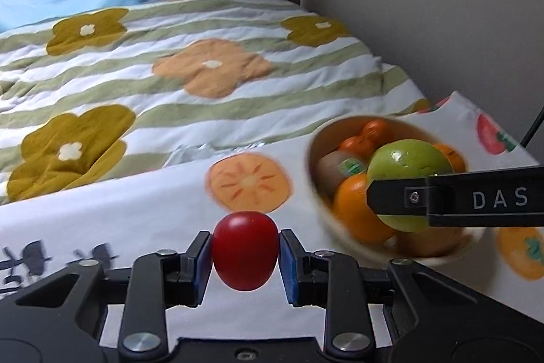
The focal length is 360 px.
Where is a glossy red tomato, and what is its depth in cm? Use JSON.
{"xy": [246, 238], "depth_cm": 13.7}
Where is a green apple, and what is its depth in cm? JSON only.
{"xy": [401, 158], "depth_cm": 18.9}
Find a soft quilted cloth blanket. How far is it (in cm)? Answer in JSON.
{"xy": [55, 105], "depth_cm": 73.2}
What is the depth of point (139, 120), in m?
0.69
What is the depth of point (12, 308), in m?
0.06
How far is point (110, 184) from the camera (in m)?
0.34
